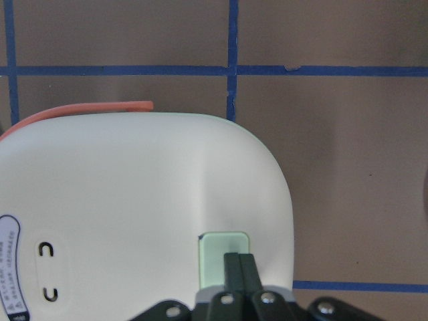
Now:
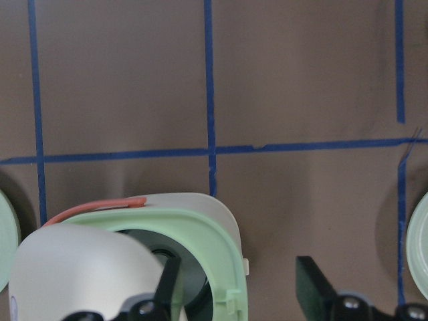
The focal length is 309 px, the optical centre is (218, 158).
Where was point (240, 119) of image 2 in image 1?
[271, 30]
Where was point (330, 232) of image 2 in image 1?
[369, 179]
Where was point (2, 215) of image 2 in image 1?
out of view
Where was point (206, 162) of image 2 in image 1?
[225, 85]
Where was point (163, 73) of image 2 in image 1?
out of view
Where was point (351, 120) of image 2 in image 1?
[412, 40]
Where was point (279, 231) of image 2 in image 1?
[308, 175]
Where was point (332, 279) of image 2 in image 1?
[366, 235]
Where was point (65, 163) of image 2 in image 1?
[44, 77]
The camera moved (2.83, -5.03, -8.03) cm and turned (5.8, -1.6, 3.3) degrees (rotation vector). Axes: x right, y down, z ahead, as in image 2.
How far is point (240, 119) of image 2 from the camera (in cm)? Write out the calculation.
Same point in image 1: (271, 30)
Lens distortion: small
With the camera's turn undone = (271, 30) rotated by (-5.8, 1.6, -3.3) degrees = (271, 62)
Shift in y = 62 - 119 = -57 px
Pixels from centre = 62 - 158 = -96 px
Depth = (focal length * move down - pixels from centre * move ahead) / shift = (309 * (-5.03) - (-96) * (-8.03)) / (-57) = (-1554.27 - 770.88) / (-57) = -2325.15 / (-57) = 40.8 cm
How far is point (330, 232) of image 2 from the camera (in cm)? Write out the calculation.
Same point in image 1: (369, 179)
Lens distortion: small
With the camera's turn undone = (369, 179) rotated by (-5.8, 1.6, -3.3) degrees = (383, 202)
Shift in x = 383 - 330 = 53 px
Pixels from centre = 383 - 218 = 165 px
Depth = (focal length * move right - pixels from centre * move ahead) / shift = (309 * 2.83 - 165 * (-8.03)) / 53 = (874.47 - (-1324.95)) / 53 = 2199.42 / 53 = 41.5 cm
